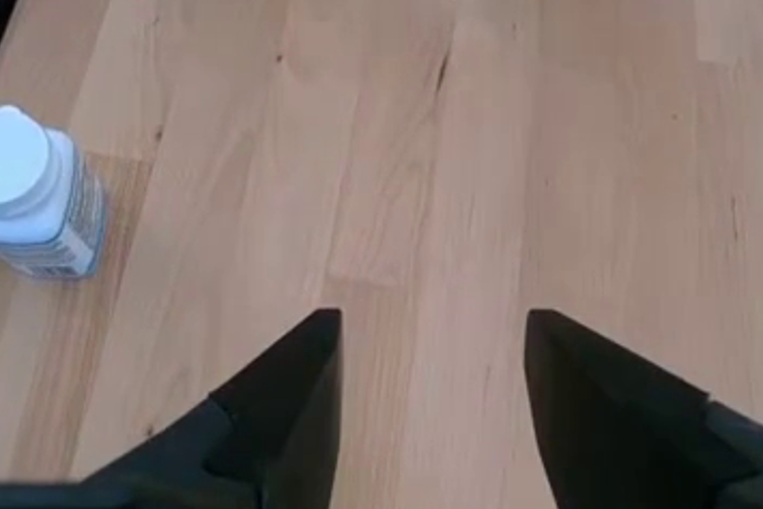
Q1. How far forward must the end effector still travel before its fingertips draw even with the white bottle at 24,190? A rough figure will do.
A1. 6 inches

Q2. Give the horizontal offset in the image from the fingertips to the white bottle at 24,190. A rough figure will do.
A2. left 5 inches

